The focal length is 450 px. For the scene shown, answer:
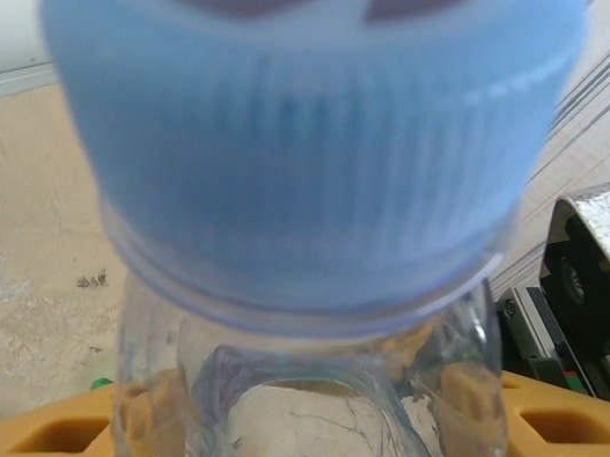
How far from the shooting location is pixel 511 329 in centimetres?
15.4

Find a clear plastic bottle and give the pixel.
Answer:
(311, 408)

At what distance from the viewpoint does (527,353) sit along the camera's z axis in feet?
0.47

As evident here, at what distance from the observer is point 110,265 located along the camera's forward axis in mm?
479

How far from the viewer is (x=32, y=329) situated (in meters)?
0.41

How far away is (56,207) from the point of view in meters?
0.49

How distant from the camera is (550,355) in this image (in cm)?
13.9

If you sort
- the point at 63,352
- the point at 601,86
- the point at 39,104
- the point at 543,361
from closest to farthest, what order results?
the point at 543,361, the point at 63,352, the point at 601,86, the point at 39,104

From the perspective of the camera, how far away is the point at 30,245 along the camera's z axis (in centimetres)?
45.5

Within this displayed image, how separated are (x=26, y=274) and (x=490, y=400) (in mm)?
470

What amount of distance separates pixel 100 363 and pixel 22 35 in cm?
48.5

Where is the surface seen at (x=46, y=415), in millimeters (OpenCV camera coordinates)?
(-41, 30, 71)

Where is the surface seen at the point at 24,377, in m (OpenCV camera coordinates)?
(-0.238, 0.127, 0.384)

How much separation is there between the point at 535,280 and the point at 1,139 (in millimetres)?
705

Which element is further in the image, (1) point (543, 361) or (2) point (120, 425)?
(1) point (543, 361)

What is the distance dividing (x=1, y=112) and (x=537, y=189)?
67.0cm

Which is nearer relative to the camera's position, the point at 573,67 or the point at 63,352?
the point at 63,352

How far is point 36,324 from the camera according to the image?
413mm
